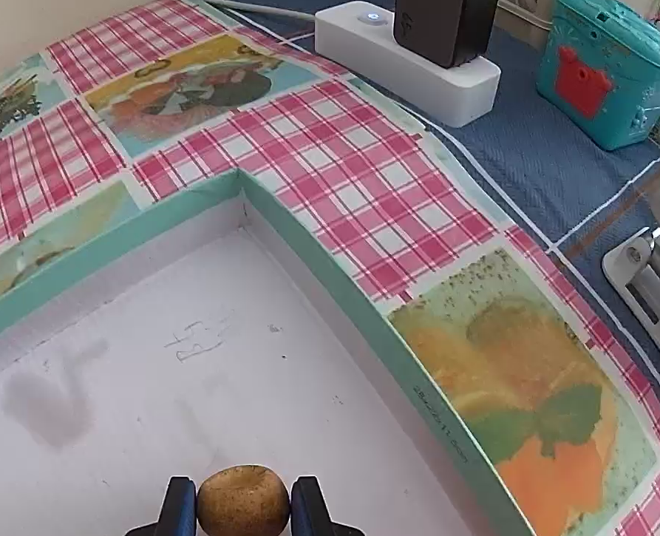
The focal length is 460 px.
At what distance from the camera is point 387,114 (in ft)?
0.75

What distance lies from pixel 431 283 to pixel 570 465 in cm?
8.8

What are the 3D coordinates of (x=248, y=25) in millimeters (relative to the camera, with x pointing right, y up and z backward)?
(-51, 192, -314)

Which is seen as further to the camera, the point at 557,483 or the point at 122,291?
the point at 122,291

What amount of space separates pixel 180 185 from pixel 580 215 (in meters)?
0.20

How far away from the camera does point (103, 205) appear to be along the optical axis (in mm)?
191

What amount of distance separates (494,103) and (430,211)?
118 mm

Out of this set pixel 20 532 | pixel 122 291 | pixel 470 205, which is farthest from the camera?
pixel 470 205

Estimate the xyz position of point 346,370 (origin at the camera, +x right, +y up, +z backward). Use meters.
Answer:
(0.006, -0.035, -0.153)

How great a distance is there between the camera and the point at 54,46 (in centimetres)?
31.8

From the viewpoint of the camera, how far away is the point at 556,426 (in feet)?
0.48

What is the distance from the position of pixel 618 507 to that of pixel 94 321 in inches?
8.57

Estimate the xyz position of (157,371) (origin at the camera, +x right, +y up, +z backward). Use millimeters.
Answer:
(-61, -36, -149)

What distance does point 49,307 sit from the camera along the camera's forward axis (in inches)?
5.86

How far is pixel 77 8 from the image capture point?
0.32 metres

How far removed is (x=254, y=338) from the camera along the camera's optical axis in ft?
0.52

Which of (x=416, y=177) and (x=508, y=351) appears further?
(x=416, y=177)

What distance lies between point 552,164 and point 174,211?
7.78 inches

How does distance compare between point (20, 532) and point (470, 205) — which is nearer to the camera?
point (20, 532)

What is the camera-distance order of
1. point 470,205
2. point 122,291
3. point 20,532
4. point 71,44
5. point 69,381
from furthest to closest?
point 71,44
point 470,205
point 122,291
point 69,381
point 20,532

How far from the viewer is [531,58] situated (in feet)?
1.04

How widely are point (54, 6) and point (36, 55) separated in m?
0.05

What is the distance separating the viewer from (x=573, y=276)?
0.19 metres
